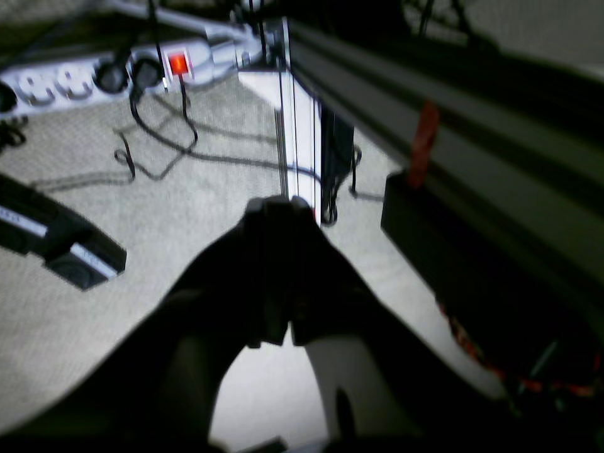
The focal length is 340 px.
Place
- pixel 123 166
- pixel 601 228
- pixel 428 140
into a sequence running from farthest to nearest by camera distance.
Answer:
pixel 123 166 > pixel 428 140 > pixel 601 228

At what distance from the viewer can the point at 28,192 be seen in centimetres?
52.0

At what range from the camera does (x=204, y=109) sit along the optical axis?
54.6cm

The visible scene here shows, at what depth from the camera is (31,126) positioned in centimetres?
48.3

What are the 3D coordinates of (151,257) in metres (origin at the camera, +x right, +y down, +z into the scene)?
(-0.309, 0.063, 0.678)

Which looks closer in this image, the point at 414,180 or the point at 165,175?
the point at 414,180

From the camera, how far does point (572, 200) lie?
0.492ft

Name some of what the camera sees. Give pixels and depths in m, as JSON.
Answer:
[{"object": "metal rail", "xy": [480, 125], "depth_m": 0.189}, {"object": "white power strip", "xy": [72, 78], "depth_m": 0.419}]

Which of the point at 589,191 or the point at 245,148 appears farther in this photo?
the point at 245,148

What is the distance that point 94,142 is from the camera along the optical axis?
1.727 ft

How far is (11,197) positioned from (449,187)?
0.610m

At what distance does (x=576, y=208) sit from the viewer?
0.149m

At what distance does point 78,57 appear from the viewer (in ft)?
1.344

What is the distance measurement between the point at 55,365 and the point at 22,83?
68.7cm

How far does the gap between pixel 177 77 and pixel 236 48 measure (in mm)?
91

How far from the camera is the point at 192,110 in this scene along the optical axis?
54.2 centimetres

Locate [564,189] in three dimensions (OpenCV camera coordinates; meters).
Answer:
(0.110, -0.016, 0.153)

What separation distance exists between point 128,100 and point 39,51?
123 mm
